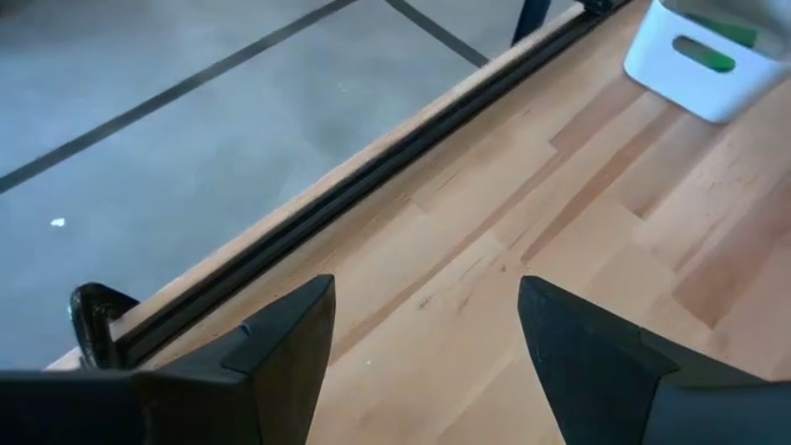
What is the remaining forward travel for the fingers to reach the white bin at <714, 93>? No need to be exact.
About 0.31 m along the axis.
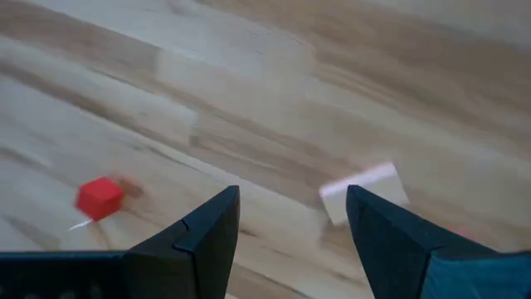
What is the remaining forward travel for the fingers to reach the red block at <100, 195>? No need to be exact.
About 0.15 m along the axis.
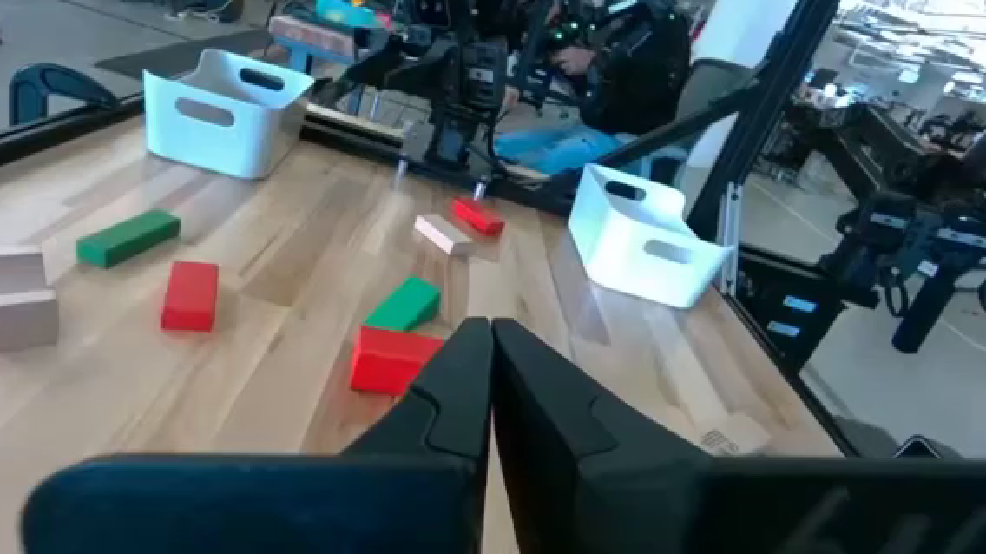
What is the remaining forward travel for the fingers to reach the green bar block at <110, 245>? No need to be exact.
About 0.27 m along the axis.
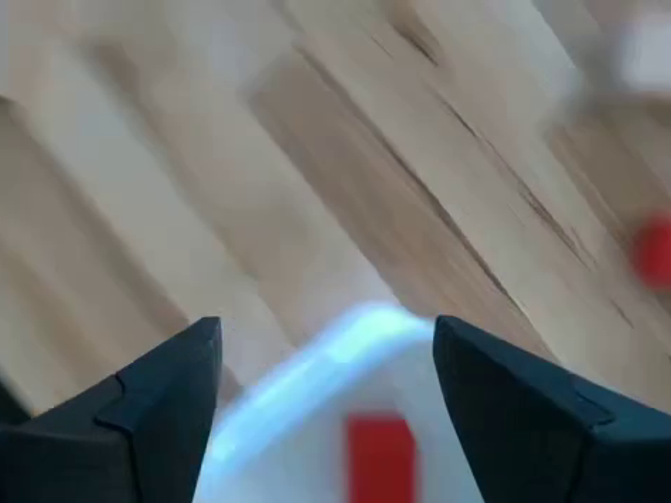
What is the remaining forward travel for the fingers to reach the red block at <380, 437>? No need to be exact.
About 0.07 m along the axis.
